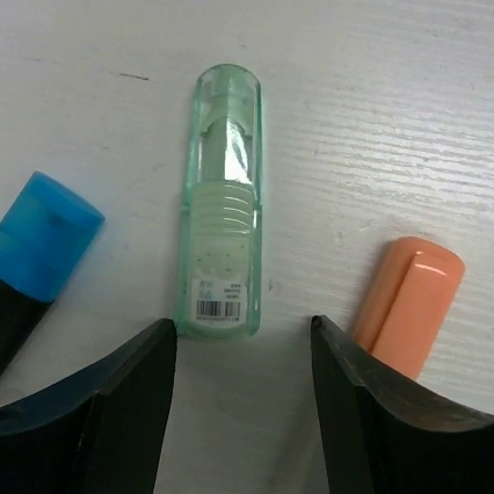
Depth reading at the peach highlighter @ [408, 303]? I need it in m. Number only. 0.136
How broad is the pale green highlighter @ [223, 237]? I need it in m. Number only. 0.025
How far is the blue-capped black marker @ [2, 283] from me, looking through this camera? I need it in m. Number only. 0.135
